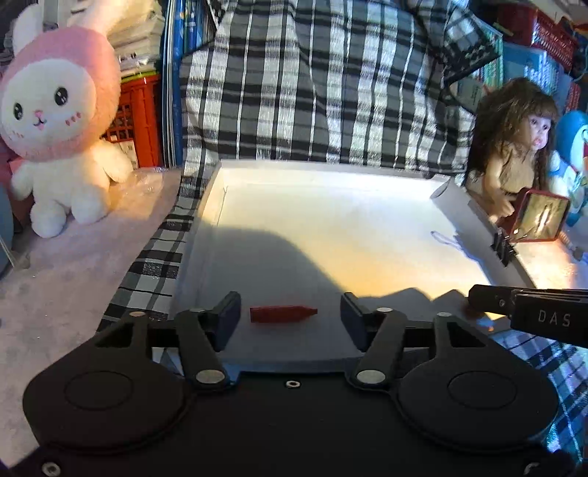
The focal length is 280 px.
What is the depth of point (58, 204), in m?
0.233
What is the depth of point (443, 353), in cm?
6.3
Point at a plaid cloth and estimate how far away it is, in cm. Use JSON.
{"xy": [350, 82], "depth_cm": 29.7}
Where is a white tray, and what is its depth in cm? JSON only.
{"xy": [278, 232], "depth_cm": 25.5}
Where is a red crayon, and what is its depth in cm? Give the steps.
Pixel: (293, 313)
Endpoints: (250, 314), (316, 313)
Size in the image = √((316 − 250)² + (314 − 313)²) = 66 px
True size ≈ 4.6 cm
Depth = focal length × true size ÷ size in the image = 280 × 4.6 ÷ 66 = 19.5 cm
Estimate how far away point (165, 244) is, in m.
0.231
